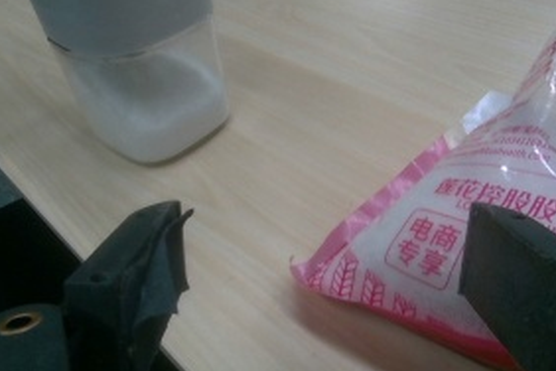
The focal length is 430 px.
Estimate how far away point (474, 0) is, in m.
0.357
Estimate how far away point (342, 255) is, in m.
0.168
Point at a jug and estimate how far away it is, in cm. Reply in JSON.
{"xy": [133, 50], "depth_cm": 19.0}
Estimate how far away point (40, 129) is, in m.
0.275
